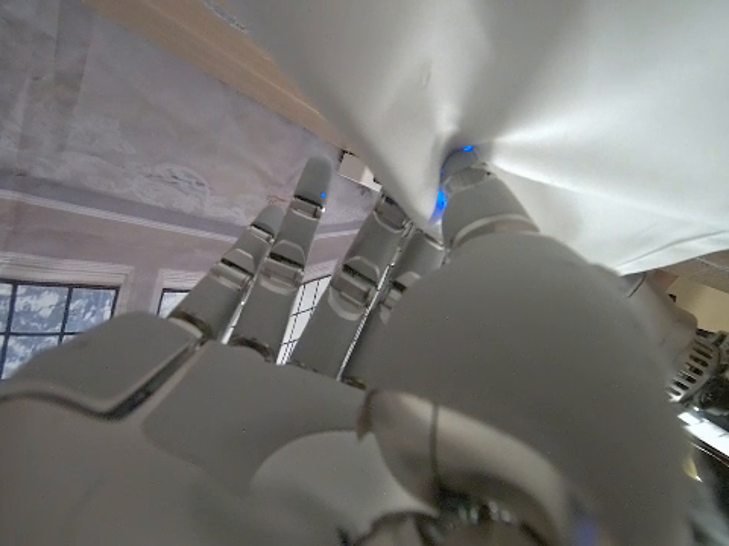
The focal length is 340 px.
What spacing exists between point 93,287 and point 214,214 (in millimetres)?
202

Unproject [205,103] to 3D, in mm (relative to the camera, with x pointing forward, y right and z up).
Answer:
(478, -234, 229)

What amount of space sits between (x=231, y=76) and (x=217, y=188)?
0.568ft

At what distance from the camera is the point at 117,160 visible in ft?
1.328

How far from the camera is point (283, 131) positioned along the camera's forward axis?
2.020 ft

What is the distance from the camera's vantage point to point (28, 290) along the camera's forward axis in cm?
37.1

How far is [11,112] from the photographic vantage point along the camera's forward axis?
0.317 metres

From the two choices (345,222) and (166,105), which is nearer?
(166,105)

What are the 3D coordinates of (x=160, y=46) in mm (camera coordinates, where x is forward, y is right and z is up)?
(403, -256, 262)

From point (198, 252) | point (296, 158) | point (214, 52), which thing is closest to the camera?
point (214, 52)

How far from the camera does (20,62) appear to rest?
1.030 feet

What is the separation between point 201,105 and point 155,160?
3.94 inches

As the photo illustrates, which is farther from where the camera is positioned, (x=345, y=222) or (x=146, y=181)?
(x=345, y=222)

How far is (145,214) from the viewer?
0.449 m

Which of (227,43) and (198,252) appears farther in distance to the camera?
(198,252)

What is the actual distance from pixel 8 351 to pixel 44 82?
307mm

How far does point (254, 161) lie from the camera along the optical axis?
582mm

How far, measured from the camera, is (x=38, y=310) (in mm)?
387

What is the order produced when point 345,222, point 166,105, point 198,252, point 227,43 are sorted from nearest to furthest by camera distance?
1. point 227,43
2. point 166,105
3. point 198,252
4. point 345,222

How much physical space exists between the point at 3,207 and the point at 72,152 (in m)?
0.090

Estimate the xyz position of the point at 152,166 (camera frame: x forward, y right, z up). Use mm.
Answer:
(441, -294, 137)

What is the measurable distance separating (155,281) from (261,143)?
28.2 centimetres

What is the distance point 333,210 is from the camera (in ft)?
2.684
